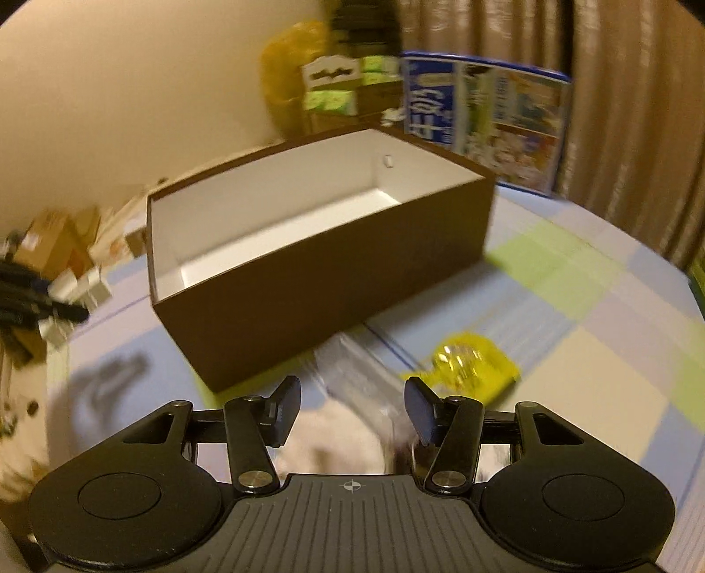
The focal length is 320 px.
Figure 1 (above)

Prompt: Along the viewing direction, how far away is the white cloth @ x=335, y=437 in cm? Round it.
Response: 21cm

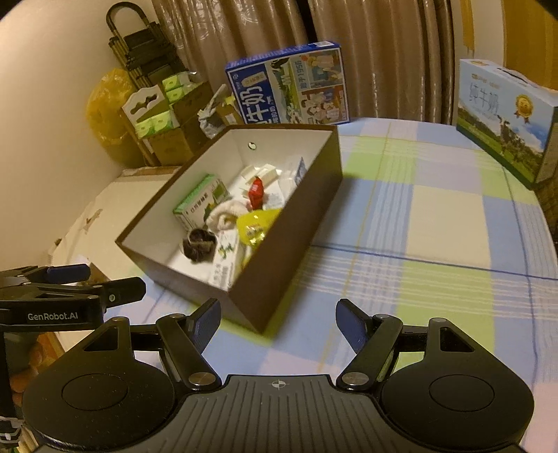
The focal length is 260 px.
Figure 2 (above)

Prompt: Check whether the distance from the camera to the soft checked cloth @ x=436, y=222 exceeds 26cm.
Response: yes

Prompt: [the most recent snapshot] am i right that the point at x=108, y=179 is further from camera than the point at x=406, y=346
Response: yes

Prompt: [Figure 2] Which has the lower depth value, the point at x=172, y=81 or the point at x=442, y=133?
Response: the point at x=442, y=133

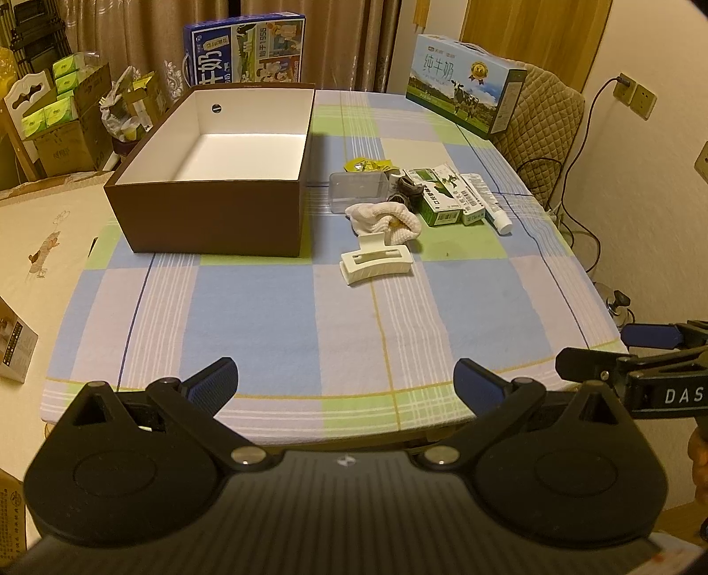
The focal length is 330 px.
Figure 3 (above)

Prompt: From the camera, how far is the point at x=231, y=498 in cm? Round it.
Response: 5cm

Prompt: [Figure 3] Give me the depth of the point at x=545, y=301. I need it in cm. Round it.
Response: 41cm

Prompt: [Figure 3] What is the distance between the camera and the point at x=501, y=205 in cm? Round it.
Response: 55cm

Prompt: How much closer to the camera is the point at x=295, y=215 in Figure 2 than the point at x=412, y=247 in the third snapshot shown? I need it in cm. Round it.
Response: 12cm

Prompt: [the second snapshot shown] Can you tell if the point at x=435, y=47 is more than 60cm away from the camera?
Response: yes

